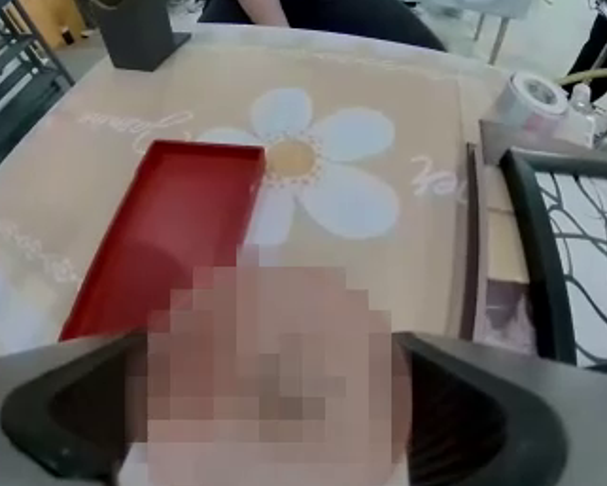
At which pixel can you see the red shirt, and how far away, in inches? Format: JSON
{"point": null, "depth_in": null}
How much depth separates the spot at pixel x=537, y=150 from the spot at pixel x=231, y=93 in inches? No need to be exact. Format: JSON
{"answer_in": 3}
